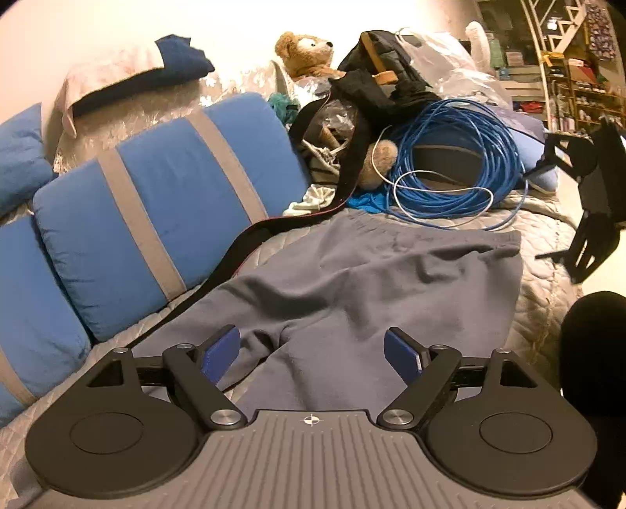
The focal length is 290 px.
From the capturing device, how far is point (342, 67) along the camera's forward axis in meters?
1.053

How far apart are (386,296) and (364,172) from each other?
14.99 inches

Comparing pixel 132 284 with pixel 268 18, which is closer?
pixel 132 284

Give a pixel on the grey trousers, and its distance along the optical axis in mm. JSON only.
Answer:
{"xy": [352, 290], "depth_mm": 337}

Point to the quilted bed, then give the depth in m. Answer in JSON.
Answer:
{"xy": [548, 274], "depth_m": 0.305}

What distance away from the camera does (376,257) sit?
41.2 cm

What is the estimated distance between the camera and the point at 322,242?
47.3cm

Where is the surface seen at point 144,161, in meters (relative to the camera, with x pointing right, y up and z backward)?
(-0.316, 0.193, -0.465)

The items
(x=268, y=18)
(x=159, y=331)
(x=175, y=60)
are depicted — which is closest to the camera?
(x=159, y=331)

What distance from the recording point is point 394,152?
59.2 cm

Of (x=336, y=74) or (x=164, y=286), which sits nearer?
(x=164, y=286)

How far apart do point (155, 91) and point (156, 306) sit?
504mm

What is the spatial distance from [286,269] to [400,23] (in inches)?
66.40

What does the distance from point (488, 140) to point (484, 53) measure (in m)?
1.640

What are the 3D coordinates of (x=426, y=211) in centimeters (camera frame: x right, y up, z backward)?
(22.7, 10.2, -53.6)

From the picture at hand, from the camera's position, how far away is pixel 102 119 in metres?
0.475

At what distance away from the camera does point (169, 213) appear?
0.484 meters

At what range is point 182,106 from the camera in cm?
59.6

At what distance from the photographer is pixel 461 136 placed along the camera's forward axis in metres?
0.521
